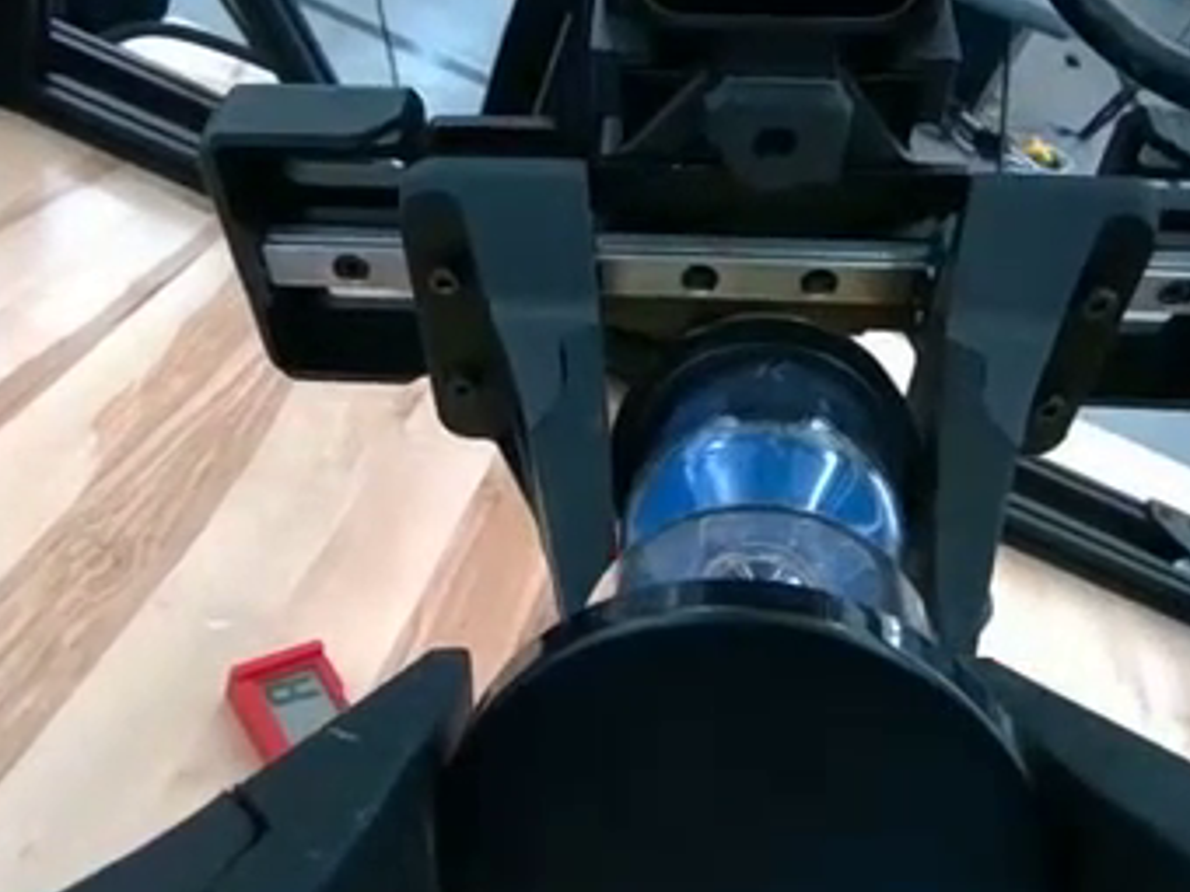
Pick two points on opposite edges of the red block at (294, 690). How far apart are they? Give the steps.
Actual size ≈ 3.8 cm
Opposite edges: (237, 723), (334, 668)
Size in the image = √((334 − 237)² + (723 − 668)²) = 112 px
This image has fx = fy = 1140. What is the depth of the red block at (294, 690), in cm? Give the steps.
Distance = focal length × actual size / size in the image = 1140 × 3.8 / 112 = 38.7 cm
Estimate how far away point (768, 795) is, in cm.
8.0
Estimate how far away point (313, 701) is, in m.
0.394
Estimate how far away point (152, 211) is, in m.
0.583
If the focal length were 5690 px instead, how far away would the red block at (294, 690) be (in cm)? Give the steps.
Distance = focal length × actual size / size in the image = 5690 × 3.8 / 112 = 193.1 cm
